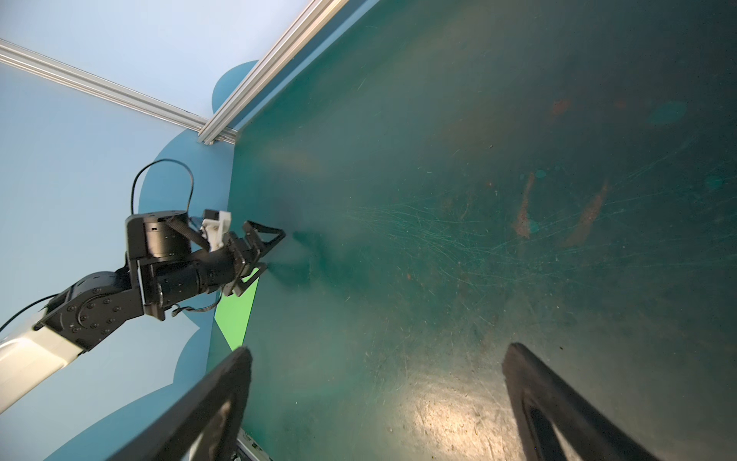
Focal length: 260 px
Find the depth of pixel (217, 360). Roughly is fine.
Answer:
Around 663 mm.
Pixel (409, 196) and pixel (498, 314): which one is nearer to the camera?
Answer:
Pixel (498, 314).
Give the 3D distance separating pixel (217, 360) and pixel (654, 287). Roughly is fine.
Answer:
Around 823 mm.
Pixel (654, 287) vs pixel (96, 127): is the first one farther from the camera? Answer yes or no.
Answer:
No.
